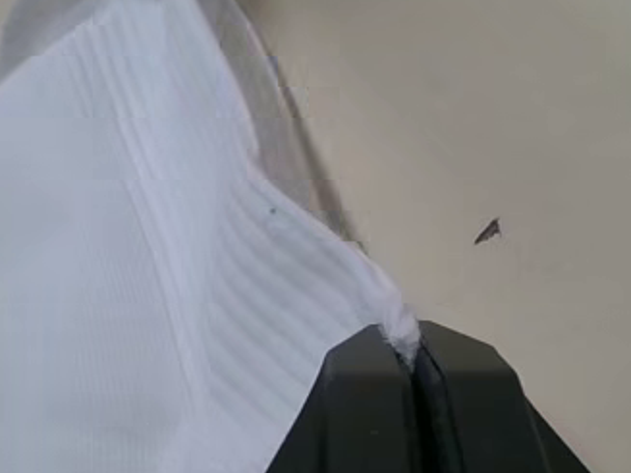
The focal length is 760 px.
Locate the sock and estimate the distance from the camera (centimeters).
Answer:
(126, 350), 15.1 centimeters

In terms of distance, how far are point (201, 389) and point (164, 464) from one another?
14 millimetres

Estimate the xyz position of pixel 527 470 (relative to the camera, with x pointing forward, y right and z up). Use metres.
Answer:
(0.064, 0.018, -0.020)

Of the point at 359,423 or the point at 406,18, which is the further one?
the point at 406,18

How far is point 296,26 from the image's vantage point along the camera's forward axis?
0.687 ft

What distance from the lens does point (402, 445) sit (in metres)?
0.066

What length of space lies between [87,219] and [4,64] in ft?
0.267

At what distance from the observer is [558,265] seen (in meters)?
0.145

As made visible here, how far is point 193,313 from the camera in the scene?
144 millimetres

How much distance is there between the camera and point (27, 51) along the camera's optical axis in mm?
233

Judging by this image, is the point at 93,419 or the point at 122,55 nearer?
the point at 93,419

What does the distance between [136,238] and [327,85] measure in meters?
0.062

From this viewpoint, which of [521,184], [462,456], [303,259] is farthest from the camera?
[521,184]

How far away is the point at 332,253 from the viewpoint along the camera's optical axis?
11.1cm

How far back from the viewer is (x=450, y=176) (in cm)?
16.6

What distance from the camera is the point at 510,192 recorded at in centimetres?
15.8

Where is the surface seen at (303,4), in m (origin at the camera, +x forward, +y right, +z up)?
(0.213, -0.003, 0.064)
